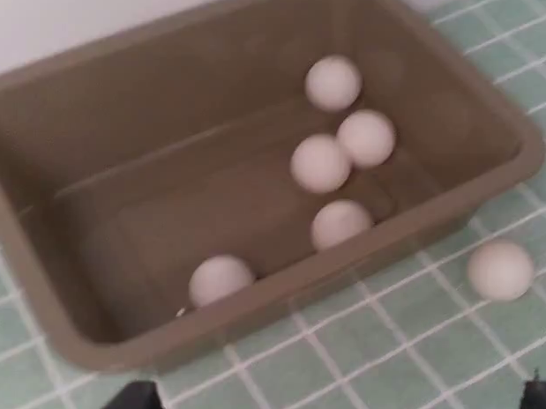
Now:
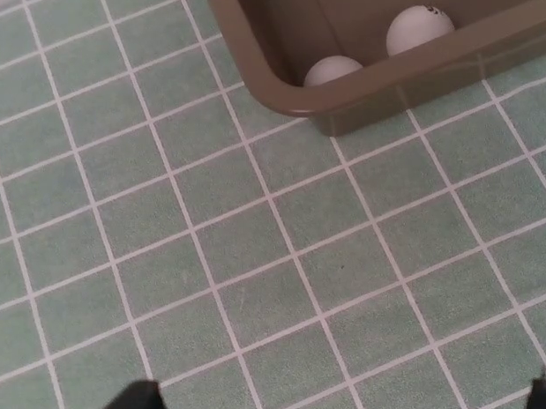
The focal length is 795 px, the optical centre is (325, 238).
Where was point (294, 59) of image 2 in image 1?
[108, 305]
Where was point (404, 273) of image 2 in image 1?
out of view
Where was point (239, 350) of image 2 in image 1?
out of view
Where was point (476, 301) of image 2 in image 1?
out of view
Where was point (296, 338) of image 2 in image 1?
out of view
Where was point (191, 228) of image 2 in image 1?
out of view
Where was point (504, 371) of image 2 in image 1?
out of view
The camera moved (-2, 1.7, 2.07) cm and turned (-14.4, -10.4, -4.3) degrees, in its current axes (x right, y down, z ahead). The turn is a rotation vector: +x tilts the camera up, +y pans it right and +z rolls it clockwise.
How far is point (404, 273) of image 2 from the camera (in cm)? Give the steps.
Same point in image 1: out of view, so can't triangulate
Estimated depth: about 42.9 cm
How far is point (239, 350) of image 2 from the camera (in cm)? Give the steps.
Same point in image 1: out of view, so can't triangulate
Estimated depth: about 42.3 cm
